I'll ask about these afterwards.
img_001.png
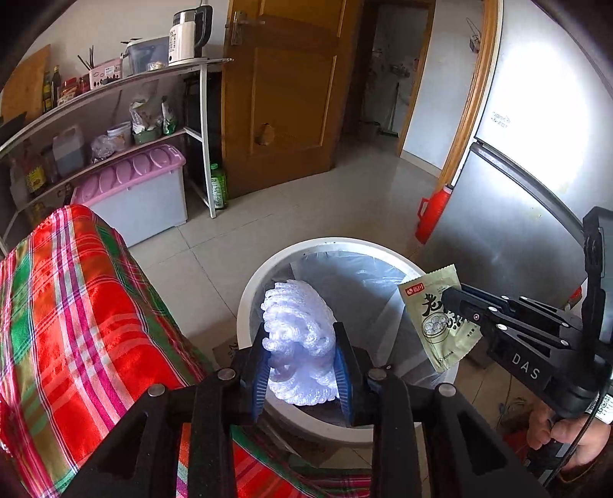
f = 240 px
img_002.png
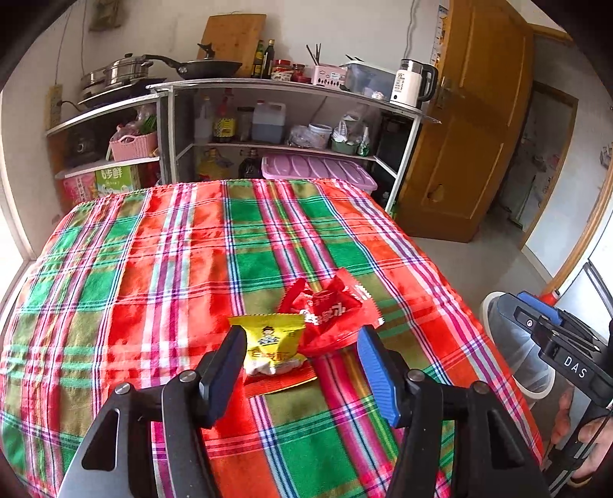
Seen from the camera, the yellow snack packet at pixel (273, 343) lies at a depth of 6.0 in.
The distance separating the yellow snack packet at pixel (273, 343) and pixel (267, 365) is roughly 0.7 in.
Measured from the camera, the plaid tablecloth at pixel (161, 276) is 8.2 in away.
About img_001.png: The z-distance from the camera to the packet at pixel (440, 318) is 6.4 in.
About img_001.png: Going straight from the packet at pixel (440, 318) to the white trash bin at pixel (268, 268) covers 7.0 in.
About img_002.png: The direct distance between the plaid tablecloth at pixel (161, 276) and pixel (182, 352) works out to 3.6 in.
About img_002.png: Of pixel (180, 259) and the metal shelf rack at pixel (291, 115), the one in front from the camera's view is pixel (180, 259).
